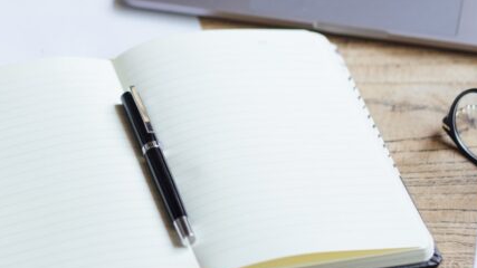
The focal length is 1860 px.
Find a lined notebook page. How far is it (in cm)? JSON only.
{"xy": [270, 147], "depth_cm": 96.1}
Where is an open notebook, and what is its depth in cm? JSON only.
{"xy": [93, 195], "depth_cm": 94.2}
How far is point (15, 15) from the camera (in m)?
1.082
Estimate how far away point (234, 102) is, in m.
0.982
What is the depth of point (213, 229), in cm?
92.5
